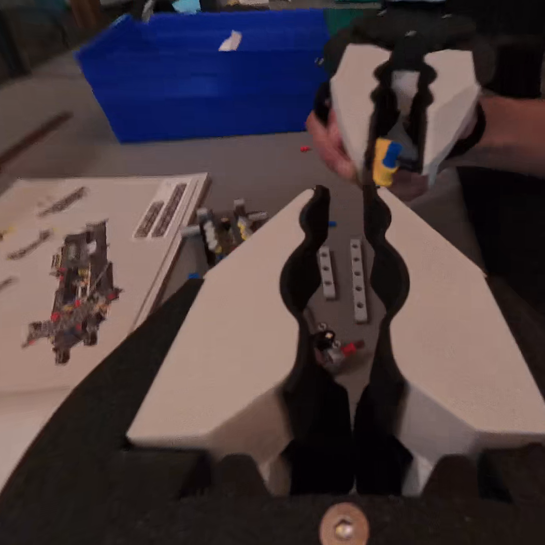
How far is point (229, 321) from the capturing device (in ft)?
0.29

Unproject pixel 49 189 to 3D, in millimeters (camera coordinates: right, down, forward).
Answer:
(-215, -87, 462)

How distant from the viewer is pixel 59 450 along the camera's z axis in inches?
2.80

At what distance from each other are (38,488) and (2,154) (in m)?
0.57

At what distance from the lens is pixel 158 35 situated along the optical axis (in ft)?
2.05

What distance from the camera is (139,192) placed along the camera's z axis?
44.0cm

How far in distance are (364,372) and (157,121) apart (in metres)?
0.40

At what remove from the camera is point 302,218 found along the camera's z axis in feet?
0.38

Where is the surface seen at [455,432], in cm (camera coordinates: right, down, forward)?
(2.9, 2.5, 6.3)

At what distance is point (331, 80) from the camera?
19.3 cm

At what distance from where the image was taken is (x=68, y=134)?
0.57 meters

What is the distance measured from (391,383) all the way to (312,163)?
0.41 meters

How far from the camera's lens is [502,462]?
5.8cm

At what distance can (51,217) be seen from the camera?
16.63 inches

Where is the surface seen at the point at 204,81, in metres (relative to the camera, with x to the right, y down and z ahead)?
(-0.071, -0.216, 0.473)
